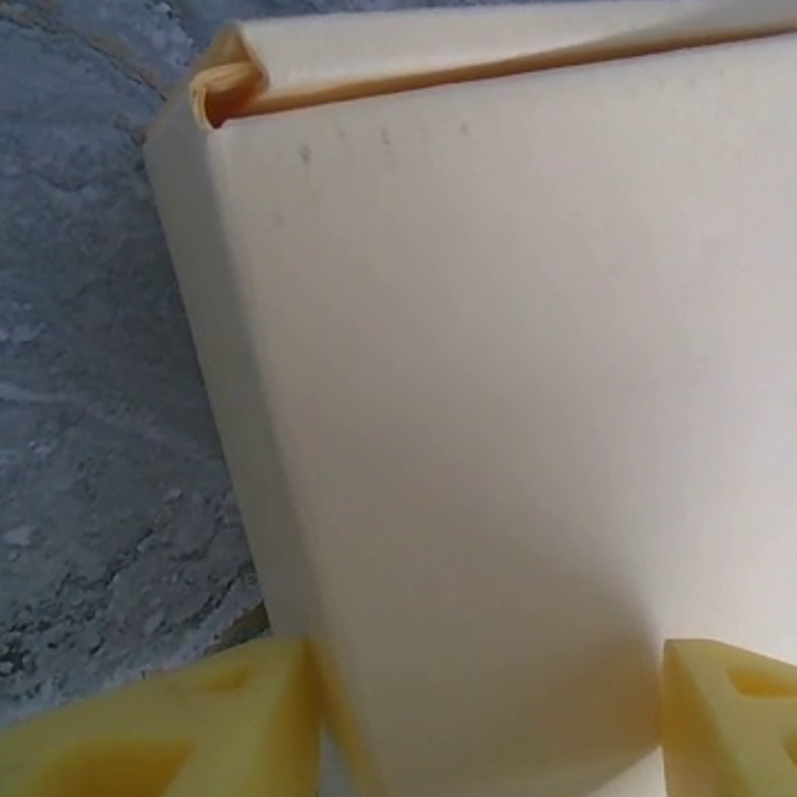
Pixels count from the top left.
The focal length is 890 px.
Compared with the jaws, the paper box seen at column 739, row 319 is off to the right.
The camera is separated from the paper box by 9.4 centimetres.
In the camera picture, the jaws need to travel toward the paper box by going up.
